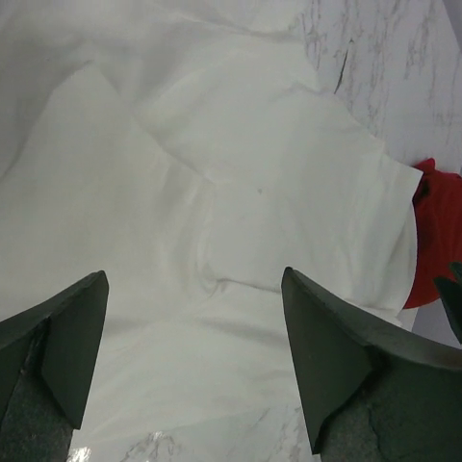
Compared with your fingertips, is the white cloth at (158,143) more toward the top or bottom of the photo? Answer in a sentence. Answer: The white cloth at (158,143) is nearer the top of the photo than the fingertips.
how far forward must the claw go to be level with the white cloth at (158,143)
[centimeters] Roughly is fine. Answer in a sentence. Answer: Only counting the approach direction, the white cloth at (158,143) is forward of the fingertip plane by 13 centimeters.
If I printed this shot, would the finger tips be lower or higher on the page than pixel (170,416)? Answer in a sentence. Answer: In the shot, the finger tips appear higher than pixel (170,416).
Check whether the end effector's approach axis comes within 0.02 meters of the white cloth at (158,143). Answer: no
